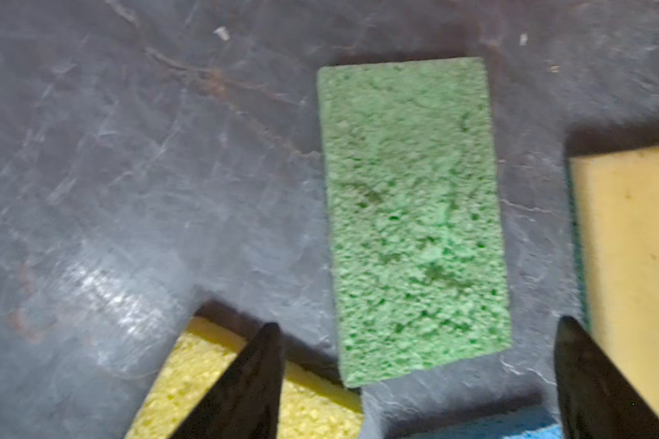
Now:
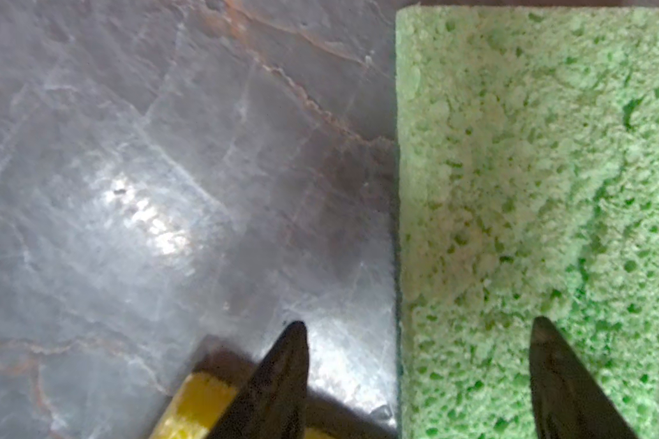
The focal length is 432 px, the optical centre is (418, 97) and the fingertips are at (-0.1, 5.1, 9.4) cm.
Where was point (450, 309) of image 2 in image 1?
[359, 250]
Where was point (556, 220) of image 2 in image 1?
[423, 189]
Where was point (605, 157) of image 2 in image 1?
[450, 148]
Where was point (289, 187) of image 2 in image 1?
[255, 187]
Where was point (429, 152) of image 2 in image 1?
[338, 152]
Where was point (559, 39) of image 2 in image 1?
[414, 79]
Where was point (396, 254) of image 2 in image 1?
[327, 228]
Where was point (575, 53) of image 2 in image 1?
[425, 87]
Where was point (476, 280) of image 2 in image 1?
[375, 231]
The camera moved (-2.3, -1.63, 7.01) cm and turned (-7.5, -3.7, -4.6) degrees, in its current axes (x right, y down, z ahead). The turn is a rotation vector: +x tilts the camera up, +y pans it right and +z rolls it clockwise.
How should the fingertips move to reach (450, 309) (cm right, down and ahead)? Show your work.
Same point in image 1: (359, 250)
Lens distortion: small
With the camera's turn undone = (359, 250) rotated by (7.5, 3.7, 4.6) degrees = (379, 184)
Parallax in y = 184 - 309 = -125 px
Pixels from centre = 184 - 97 = 87 px
Depth = (focal length * move down - pixels from centre * move ahead) / parallax = (432 * (-1.63) - 87 * 7.01) / (-125) = (-704.16 - 609.87) / (-125) = -1314.03 / (-125) = 10.5 cm
Right of the camera: about 0.8 cm
Down from the camera: about 4.8 cm
Offset = (right, down, depth) - fingertips = (0.8, 4.8, 10.5) - (-0.1, 5.1, 9.4) = (0.9, -0.3, 1.1) cm
Is that point where the fingertips would close? maybe
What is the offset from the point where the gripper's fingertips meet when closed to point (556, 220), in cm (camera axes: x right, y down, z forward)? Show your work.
Same point in image 1: (423, 189)
Lens distortion: small
With the camera's turn undone = (423, 189) rotated by (7.5, 3.7, 4.6) degrees = (446, 133)
Parallax in x = 446 - 556 = -110 px
Pixels from centre = 446 - 418 = 28 px
Depth = (focal length * move right - pixels from centre * move ahead) / parallax = (432 * (-2.3) - 28 * 7.01) / (-110) = (-993.6 - 196.28) / (-110) = -1189.88 / (-110) = 10.8 cm
Right of the camera: about 3.4 cm
Down from the camera: about 2.9 cm
Offset = (right, down, depth) - fingertips = (3.4, 2.9, 10.8) - (-0.1, 5.1, 9.4) = (3.5, -2.2, 1.4) cm
Is that point where the fingertips would close? no
